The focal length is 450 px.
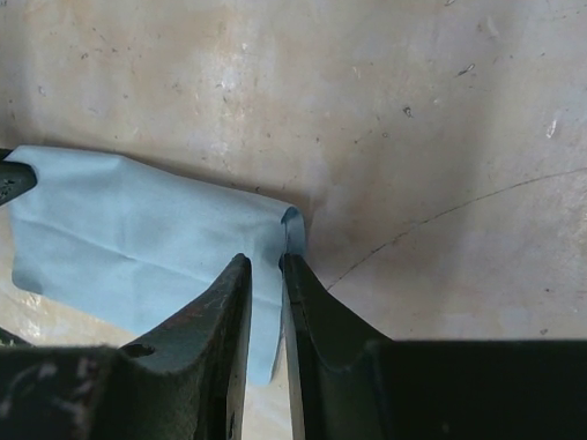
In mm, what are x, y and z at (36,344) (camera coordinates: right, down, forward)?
(-132, 64, 229)

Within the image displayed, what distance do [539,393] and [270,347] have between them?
138 millimetres

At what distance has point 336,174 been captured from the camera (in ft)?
0.451

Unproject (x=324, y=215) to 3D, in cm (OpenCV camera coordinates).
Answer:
(0.9, -0.2, 14.3)

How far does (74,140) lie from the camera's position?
6.91 inches

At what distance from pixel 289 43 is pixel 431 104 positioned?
44mm

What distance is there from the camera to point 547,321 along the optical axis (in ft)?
0.417

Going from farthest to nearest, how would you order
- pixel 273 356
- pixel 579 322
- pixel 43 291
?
pixel 43 291
pixel 273 356
pixel 579 322

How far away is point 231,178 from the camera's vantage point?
0.152 meters

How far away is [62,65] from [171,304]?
10.0 cm

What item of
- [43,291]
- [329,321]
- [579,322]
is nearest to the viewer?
[329,321]

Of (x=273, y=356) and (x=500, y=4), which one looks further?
(x=273, y=356)

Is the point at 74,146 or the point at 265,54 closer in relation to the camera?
the point at 265,54

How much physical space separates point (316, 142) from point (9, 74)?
0.135 meters

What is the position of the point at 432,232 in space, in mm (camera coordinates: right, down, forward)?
(40, 4, 132)

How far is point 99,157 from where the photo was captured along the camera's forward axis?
6.59 inches

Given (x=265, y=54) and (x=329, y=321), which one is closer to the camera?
(x=329, y=321)

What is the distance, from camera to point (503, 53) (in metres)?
0.111

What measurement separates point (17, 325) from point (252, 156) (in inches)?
6.76

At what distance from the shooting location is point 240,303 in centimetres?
11.0

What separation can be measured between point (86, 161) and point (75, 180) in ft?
0.036

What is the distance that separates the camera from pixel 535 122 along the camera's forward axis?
113 mm

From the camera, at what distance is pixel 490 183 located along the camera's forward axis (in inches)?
4.78
